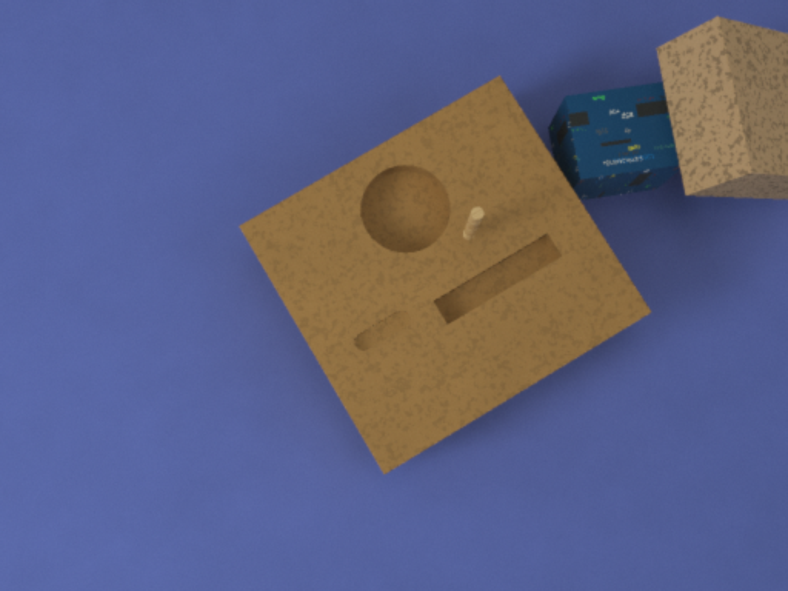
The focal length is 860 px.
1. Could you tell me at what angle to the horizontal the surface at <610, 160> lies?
Around 0°.
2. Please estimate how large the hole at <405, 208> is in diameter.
Around 0.05m.
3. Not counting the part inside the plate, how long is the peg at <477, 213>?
Around 0.05m.
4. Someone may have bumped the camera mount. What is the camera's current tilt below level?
Around 82°.
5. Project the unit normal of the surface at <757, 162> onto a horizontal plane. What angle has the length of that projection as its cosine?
Around 55°.
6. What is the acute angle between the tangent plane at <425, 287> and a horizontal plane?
Around 0°.
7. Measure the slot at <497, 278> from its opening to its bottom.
Around 0.01m.
